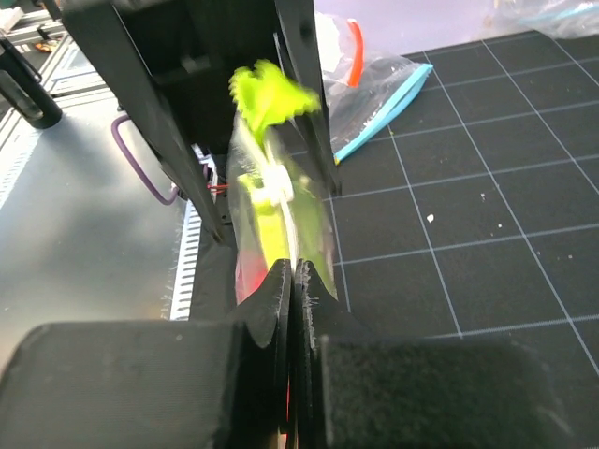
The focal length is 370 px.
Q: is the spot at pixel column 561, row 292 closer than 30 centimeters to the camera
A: No.
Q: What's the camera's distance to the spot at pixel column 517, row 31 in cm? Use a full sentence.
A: Seen from the camera, the spot at pixel column 517, row 31 lies at a depth of 66.9 centimeters.
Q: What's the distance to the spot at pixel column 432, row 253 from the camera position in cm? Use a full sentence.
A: The distance between the lens and the spot at pixel column 432, row 253 is 43.1 centimeters.
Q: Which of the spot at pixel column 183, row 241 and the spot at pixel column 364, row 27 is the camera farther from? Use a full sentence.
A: Measured from the camera, the farther of the spot at pixel column 183, row 241 and the spot at pixel column 364, row 27 is the spot at pixel column 364, row 27.
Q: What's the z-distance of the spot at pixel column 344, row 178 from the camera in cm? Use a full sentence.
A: The picture puts the spot at pixel column 344, row 178 at a depth of 52.4 centimeters.
